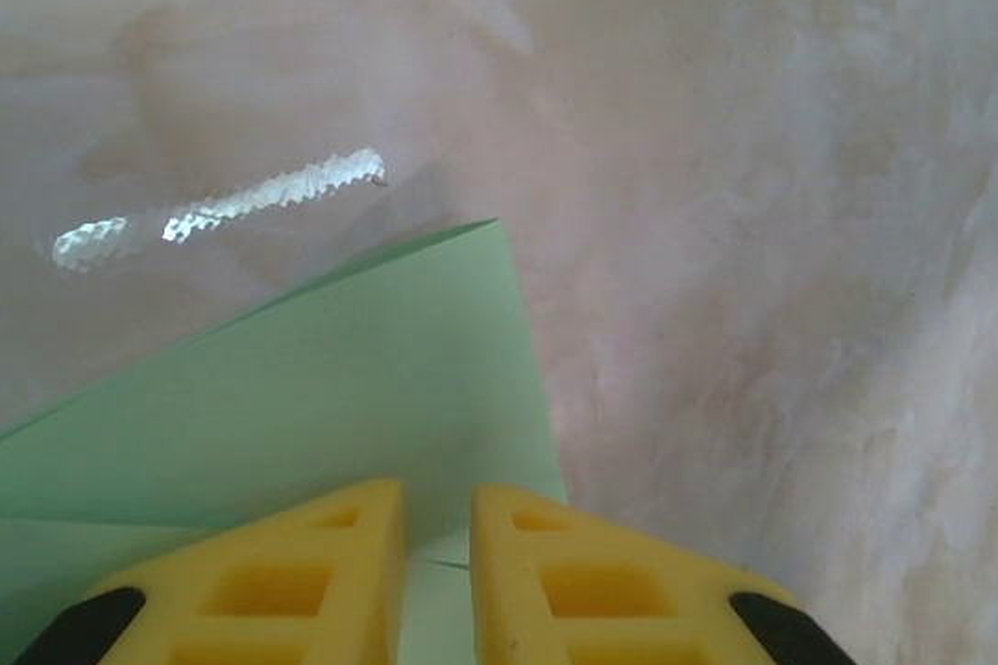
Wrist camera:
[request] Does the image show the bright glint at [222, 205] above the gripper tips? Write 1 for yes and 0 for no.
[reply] 1
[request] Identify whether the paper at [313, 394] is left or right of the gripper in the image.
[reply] left
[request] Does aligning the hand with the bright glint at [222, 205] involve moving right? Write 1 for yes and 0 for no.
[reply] 0
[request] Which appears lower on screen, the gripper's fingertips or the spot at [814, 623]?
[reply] the spot at [814, 623]
